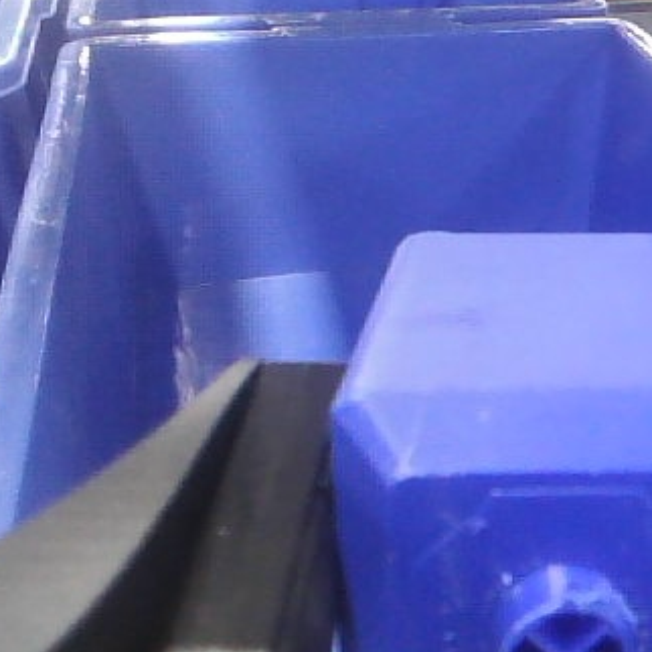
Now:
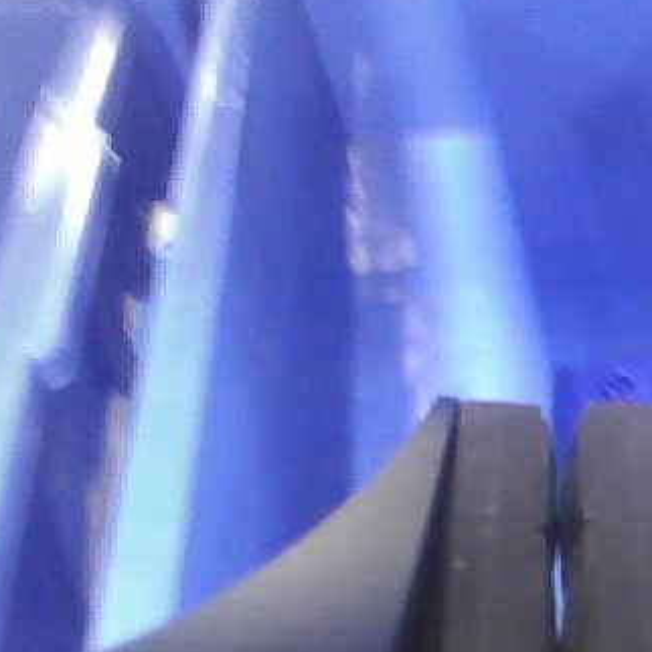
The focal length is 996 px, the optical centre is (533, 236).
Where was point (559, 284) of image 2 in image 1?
hidden
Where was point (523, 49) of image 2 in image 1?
[351, 188]
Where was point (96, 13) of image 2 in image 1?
out of view
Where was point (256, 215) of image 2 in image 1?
[78, 339]
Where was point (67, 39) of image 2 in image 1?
out of view
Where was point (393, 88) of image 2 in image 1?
[222, 229]
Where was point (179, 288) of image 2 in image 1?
out of view
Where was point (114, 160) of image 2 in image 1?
out of view
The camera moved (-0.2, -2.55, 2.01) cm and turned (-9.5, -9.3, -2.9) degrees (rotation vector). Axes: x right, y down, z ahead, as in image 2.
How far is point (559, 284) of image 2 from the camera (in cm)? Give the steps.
Same point in image 1: hidden, so can't triangulate
Depth ≈ 56.0 cm
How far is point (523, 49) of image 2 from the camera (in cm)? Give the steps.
Same point in image 1: (351, 188)
Lens distortion: small
Corrected for the turn = (351, 188) rotated by (9.5, 9.3, 2.9) degrees = (520, 16)
Disparity in y = 16 - 49 = -33 px
Pixels from centre = 16 - 236 = -220 px
Depth = (focal length * move down - pixels from centre * move ahead) / disparity = (996 * (-2.55) - (-220) * 2.01) / (-33) = (-2539.8 - (-442.2)) / (-33) = -2097.6 / (-33) = 63.6 cm
